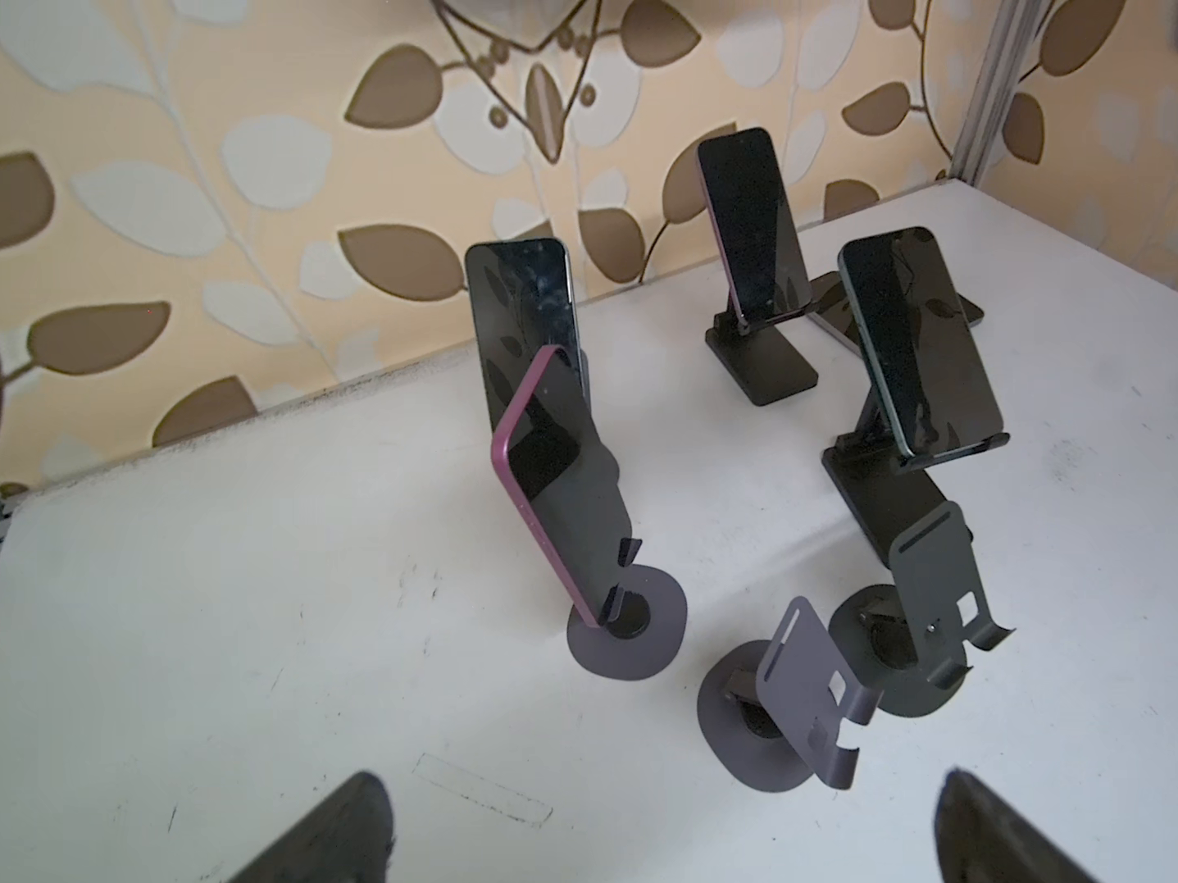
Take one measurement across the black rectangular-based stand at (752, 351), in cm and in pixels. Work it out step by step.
Physical size: about 11.3 cm
Opposite edges: (719, 313), (791, 395)
Size in the image = sqrt((791 - 719)^2 + (395 - 313)^2) = 109 px
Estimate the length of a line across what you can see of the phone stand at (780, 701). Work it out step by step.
Physical size: about 10.5 cm
Opposite edges: (737, 648), (849, 785)
Size in the image = sqrt((849 - 737)^2 + (785 - 648)^2) = 177 px
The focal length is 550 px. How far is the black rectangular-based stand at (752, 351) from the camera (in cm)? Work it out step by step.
Distance = focal length * physical size / size in the image = 550 * 11.3 / 109 = 57.0 cm
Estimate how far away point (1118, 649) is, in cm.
35.7
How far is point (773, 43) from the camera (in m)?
0.575
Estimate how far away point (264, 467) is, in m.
0.497
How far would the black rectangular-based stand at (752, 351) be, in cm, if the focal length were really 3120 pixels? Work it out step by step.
Distance = focal length * physical size / size in the image = 3120 * 11.3 / 109 = 323.4 cm
